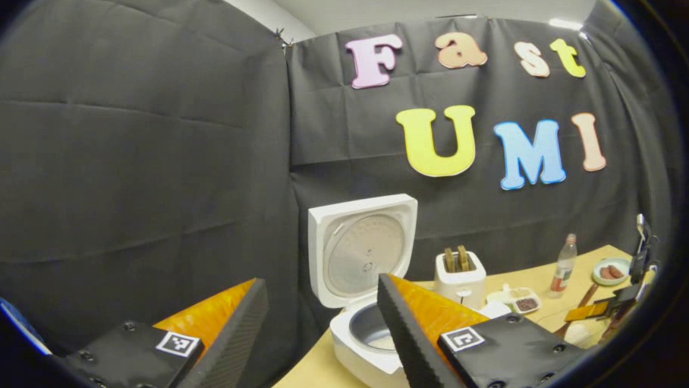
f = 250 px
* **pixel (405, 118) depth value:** 0.95 metres
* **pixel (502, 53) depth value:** 0.80 metres
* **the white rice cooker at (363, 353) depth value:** 0.33 metres
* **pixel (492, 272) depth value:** 0.85 metres
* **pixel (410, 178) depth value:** 0.96 metres
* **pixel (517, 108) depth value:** 0.80 metres
